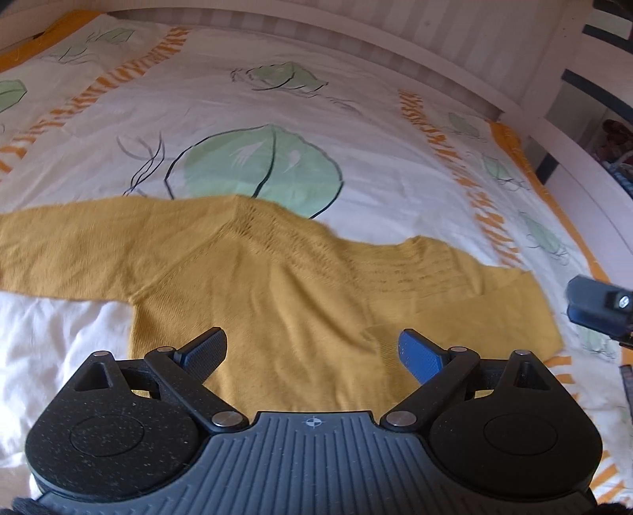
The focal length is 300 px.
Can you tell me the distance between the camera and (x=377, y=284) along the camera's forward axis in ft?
0.96

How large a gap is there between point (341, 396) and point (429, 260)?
0.20 m

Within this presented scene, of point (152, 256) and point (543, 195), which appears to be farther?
point (543, 195)

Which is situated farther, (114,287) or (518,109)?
(518,109)

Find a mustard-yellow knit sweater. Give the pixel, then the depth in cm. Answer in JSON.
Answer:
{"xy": [277, 285], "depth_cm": 26.3}

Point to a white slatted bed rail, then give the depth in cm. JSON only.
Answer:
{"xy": [356, 44], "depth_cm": 85.2}

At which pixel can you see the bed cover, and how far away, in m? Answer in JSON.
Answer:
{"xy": [376, 131], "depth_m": 0.579}

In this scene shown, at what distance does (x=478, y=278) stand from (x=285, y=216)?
26.2 cm

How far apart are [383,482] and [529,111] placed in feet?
4.72

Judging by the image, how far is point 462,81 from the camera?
887 mm

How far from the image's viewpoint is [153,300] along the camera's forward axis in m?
0.21

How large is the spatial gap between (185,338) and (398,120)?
0.74m

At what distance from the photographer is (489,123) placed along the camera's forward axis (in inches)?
36.69

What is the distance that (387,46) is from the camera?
2.705 feet

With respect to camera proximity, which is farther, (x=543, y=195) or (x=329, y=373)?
(x=543, y=195)

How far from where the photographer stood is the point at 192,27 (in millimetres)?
717

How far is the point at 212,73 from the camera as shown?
0.60 metres

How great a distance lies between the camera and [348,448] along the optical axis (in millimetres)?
52

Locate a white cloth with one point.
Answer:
(55, 349)

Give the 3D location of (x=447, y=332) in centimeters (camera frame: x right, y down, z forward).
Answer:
(13.6, 6.8, 27.1)

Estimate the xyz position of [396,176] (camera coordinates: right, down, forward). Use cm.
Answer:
(14.1, -15.0, 47.2)
